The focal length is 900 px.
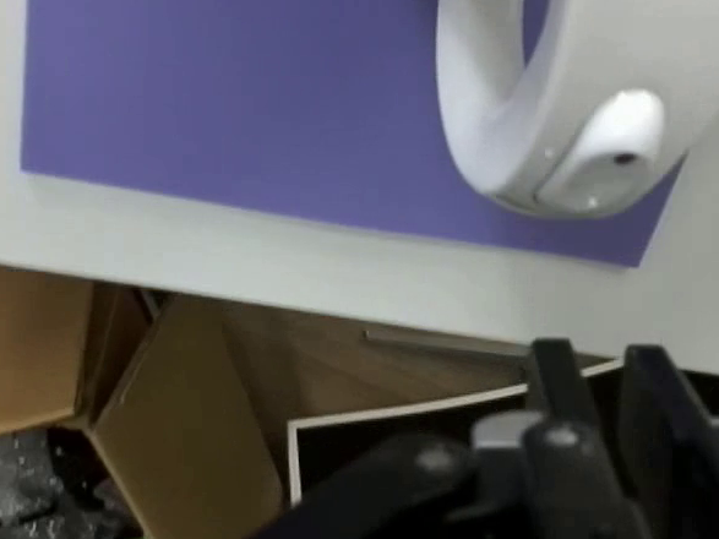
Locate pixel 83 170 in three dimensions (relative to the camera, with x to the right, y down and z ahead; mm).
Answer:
(-102, -37, 349)

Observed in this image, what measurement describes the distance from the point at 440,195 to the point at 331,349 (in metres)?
0.947

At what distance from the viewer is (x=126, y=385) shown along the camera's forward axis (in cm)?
77.1

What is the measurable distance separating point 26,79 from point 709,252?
0.291 metres

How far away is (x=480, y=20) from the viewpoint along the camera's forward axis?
0.824ft

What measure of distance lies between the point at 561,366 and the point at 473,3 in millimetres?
136

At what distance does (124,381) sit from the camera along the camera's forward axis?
778 millimetres

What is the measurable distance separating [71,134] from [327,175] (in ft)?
0.311

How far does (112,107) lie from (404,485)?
0.260 m

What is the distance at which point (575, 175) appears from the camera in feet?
0.580

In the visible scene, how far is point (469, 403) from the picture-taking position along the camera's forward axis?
1.226 metres

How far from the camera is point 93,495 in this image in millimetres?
889

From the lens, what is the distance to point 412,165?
14.31 inches

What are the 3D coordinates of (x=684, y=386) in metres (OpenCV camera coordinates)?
(0.053, 0.019, 0.142)

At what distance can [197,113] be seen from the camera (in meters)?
0.343

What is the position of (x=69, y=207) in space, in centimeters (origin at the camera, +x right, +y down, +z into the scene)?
(-11.0, -2.3, 35.8)

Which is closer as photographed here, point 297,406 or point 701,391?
point 701,391

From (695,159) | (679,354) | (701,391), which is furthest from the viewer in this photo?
(701,391)

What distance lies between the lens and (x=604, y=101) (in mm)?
165

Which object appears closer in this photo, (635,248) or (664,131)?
(664,131)

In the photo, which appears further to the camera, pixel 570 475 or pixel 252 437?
pixel 252 437

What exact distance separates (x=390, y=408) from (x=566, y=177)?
3.511ft

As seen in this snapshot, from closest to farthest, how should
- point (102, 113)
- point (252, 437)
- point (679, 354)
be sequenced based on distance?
point (102, 113) < point (679, 354) < point (252, 437)
